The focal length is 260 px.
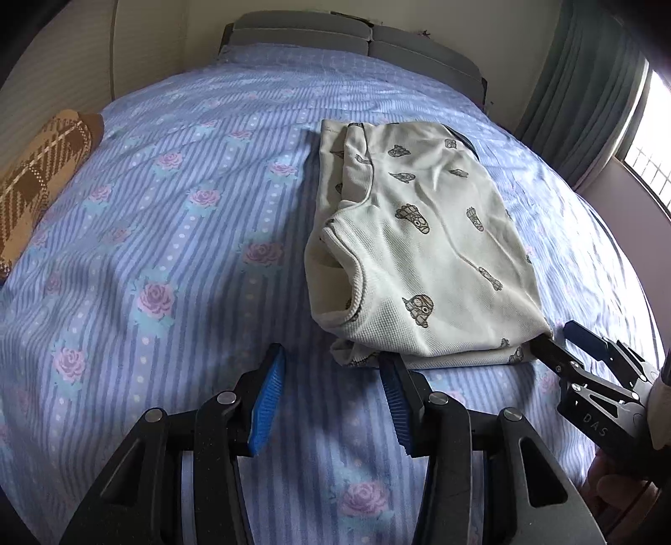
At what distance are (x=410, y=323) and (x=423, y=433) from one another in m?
0.051

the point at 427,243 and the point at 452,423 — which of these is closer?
the point at 452,423

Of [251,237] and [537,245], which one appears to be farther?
[537,245]

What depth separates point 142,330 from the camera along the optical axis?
0.101 meters

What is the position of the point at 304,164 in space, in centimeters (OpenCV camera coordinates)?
(-2.3, -10.2, 20.0)

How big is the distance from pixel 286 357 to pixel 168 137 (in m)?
0.251

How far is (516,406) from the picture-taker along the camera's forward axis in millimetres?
121

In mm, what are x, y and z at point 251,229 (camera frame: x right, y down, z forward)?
(-50, -34, 152)

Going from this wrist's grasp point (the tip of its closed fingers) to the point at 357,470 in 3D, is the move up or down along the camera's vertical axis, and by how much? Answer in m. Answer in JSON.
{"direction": "down", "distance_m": 0.045}

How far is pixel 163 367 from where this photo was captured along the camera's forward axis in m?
0.096

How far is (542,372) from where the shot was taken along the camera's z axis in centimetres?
13.8

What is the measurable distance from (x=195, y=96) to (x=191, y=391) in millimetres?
470

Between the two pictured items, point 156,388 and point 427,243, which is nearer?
point 156,388

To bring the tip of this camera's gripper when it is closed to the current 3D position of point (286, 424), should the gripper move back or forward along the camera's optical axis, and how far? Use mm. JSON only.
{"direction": "back", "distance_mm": 33}

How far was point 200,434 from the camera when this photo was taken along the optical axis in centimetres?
5.7

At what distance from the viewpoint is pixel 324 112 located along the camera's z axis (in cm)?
27.5

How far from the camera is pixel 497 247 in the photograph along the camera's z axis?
6.53 inches

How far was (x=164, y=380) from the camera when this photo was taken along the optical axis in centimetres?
9.3

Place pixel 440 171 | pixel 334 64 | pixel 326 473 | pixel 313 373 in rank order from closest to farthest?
pixel 326 473, pixel 313 373, pixel 440 171, pixel 334 64

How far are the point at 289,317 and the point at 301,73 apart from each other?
761mm

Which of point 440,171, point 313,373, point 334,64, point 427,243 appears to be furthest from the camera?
point 334,64

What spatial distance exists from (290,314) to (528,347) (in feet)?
0.543

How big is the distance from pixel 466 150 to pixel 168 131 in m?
0.343

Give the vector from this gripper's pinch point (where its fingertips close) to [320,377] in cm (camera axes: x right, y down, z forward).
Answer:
(-0.5, 0.8, -1.8)

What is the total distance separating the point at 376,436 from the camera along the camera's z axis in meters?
0.101

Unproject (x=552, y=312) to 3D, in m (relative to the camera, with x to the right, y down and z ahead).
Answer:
(0.202, 0.025, 0.172)

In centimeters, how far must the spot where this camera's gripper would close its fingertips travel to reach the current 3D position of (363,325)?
3.9
